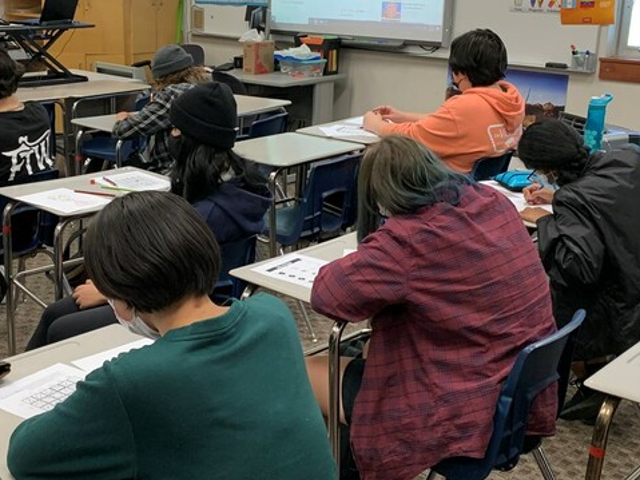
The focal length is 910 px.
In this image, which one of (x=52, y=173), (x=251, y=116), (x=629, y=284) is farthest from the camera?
(x=251, y=116)

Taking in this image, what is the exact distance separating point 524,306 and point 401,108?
483 centimetres

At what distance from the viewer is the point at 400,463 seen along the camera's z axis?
212 cm

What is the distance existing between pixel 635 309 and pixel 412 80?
411 centimetres

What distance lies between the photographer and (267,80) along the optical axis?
6407 millimetres

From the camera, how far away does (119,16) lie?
7.57 metres

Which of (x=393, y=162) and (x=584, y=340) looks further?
(x=584, y=340)

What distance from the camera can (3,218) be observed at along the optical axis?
11.1 ft

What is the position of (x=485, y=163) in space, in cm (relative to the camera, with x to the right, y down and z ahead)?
(74, -34, 418)

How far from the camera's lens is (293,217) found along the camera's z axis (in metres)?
4.20

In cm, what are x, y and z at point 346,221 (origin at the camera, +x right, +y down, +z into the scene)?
(12, -8, 418)

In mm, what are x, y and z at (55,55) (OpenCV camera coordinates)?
(-2137, -1491, 7229)

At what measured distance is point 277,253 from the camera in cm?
407

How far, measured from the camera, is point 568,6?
5767mm

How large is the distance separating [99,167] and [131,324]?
158 inches

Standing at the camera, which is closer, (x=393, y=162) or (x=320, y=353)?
(x=393, y=162)

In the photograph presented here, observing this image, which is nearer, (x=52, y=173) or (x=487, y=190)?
(x=487, y=190)

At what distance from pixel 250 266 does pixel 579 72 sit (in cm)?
383

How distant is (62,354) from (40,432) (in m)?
0.64

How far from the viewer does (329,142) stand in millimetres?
4422

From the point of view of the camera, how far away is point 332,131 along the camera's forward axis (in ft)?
15.5

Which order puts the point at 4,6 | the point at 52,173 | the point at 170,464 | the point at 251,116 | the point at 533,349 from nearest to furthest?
the point at 170,464 < the point at 533,349 < the point at 52,173 < the point at 251,116 < the point at 4,6

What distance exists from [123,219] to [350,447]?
104 centimetres
